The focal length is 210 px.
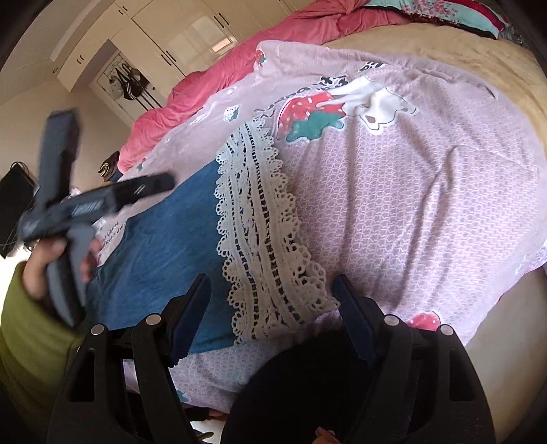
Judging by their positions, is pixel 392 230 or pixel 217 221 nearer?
pixel 392 230

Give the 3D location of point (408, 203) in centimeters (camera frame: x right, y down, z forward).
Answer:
(7.8, -1.2, 10.1)

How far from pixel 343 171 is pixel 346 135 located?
3.6 centimetres

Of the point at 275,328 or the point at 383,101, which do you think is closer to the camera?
the point at 275,328

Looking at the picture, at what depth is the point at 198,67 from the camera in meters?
1.99

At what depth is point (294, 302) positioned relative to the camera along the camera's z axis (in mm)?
107

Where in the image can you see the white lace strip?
[259,239]

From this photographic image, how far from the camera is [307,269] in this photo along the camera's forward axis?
11.2 cm

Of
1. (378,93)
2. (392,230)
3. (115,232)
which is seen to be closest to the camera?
(392,230)

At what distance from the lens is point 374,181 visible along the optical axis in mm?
117

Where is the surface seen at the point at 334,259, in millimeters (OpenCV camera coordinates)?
(34, 19, 111)

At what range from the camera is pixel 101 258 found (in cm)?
40.2

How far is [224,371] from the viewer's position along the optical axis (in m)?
0.12

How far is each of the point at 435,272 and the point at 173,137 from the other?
737 millimetres

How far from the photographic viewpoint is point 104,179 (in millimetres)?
1878

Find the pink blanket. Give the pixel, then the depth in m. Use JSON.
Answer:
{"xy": [212, 78], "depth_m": 0.677}

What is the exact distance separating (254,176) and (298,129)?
0.06 metres

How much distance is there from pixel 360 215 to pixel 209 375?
0.525 feet

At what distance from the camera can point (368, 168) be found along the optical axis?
121mm

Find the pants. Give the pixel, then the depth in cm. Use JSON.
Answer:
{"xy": [163, 239], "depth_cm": 20.6}
